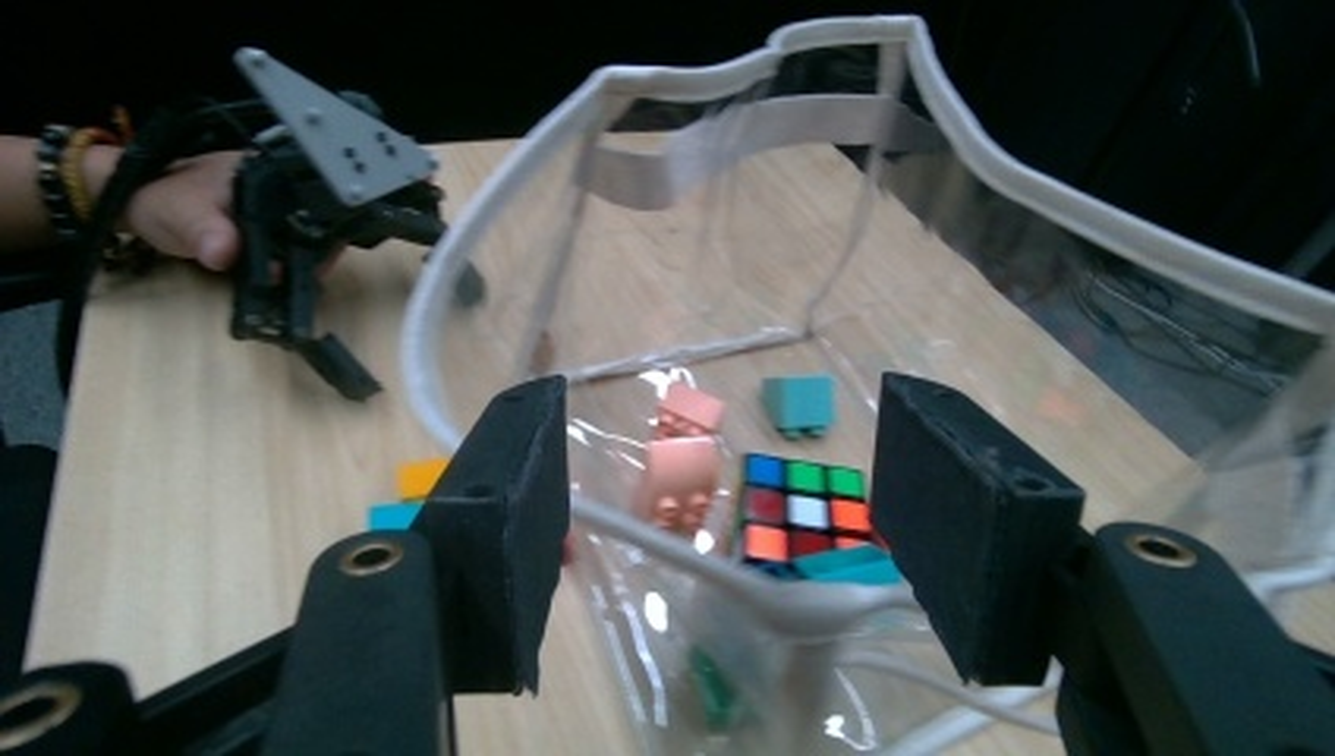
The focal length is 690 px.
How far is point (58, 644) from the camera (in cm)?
26.0
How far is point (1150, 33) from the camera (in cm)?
122.6
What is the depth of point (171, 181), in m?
0.350
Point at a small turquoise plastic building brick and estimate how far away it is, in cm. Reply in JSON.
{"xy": [795, 395], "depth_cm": 38.5}
